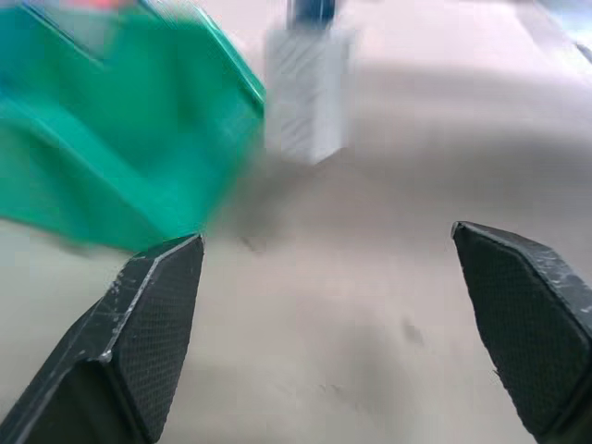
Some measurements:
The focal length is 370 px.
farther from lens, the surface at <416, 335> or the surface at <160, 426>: the surface at <416, 335>
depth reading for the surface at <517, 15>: 409 mm
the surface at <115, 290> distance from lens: 66 mm
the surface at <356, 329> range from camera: 133 mm
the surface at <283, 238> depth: 167 mm
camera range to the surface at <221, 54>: 192 mm
